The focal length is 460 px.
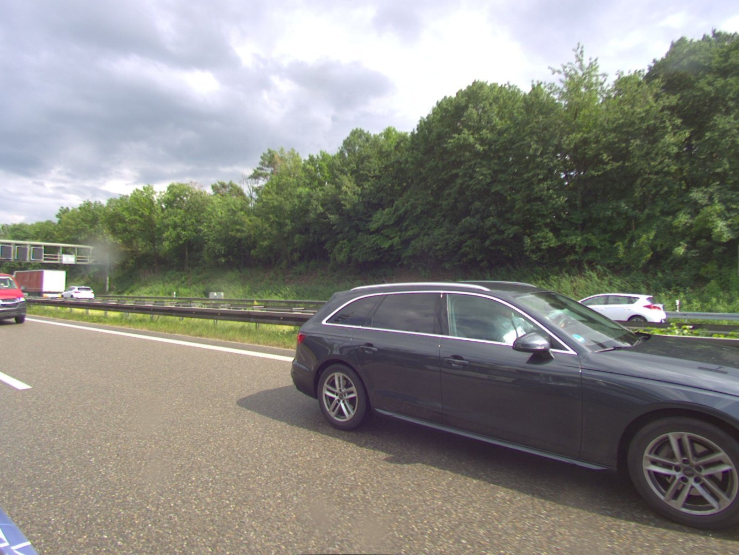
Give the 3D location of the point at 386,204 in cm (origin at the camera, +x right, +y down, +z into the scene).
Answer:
(176, -738, 4790)

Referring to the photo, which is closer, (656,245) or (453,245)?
(656,245)

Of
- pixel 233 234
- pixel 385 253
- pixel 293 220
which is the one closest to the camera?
pixel 385 253

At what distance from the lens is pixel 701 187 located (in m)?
31.0

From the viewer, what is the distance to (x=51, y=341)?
11726mm

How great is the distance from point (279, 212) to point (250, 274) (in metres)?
10.1

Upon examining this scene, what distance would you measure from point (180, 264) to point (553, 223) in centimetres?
6143

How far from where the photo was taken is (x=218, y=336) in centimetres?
1185

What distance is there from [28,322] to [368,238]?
29041 millimetres

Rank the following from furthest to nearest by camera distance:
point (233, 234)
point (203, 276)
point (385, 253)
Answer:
point (203, 276)
point (233, 234)
point (385, 253)

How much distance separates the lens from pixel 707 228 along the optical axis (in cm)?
2828

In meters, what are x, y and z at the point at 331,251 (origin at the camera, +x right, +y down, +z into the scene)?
(-4.00, -2.66, 48.31)

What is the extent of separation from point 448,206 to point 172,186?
48.6m

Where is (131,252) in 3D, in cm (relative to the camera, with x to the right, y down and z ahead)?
(-3783, -391, 7143)

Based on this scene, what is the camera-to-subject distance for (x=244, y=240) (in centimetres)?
5708

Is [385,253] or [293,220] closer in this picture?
[385,253]

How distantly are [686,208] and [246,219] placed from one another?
43.7 m

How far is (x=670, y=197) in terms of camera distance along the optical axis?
3150 centimetres

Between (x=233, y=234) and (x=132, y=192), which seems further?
(x=132, y=192)

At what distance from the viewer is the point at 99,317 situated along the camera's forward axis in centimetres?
1868

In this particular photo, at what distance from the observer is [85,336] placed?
1287 centimetres

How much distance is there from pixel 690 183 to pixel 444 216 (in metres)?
17.8

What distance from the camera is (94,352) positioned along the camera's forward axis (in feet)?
32.0
